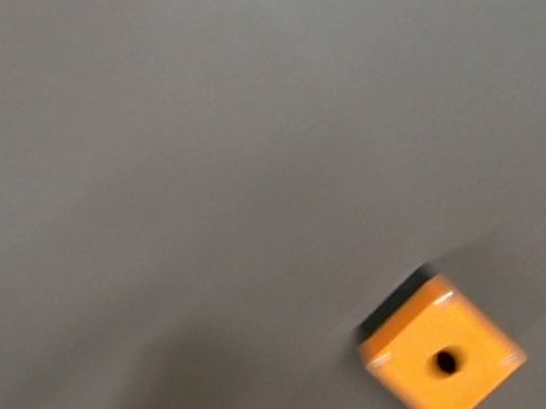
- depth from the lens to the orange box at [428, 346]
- approximately 508 millimetres
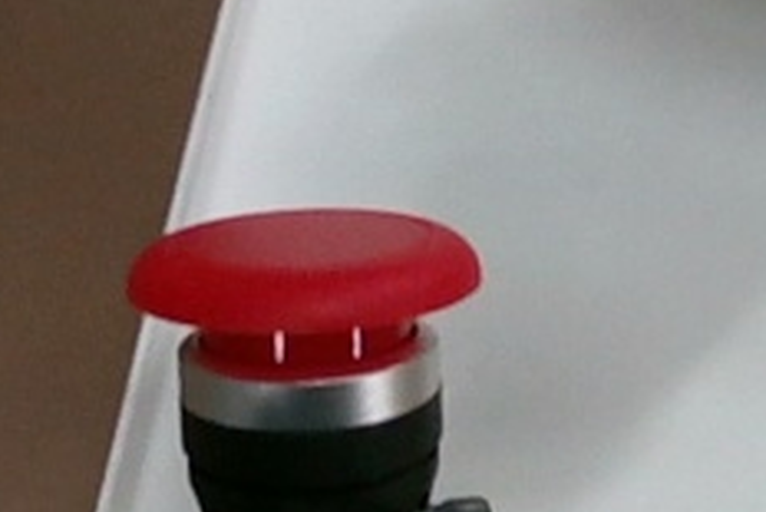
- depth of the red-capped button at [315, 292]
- approximately 131 millimetres
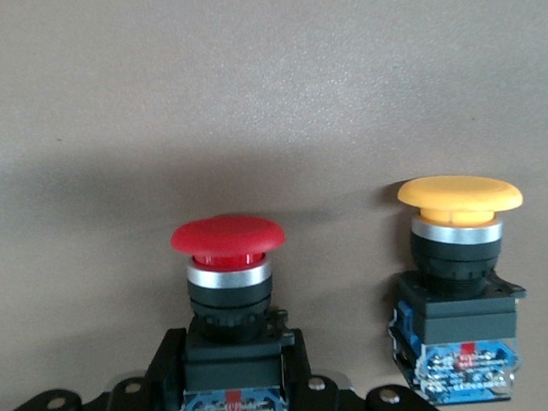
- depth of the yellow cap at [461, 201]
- approximately 135 millimetres
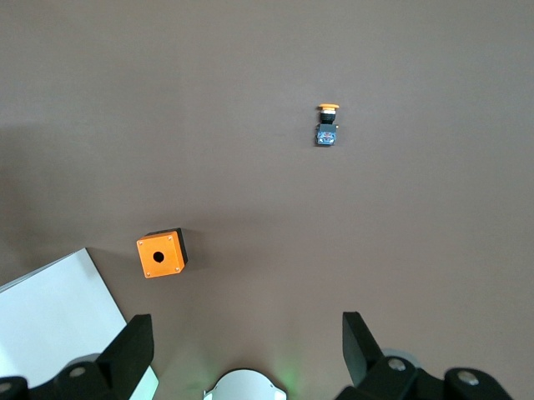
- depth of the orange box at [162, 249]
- approximately 621 millimetres
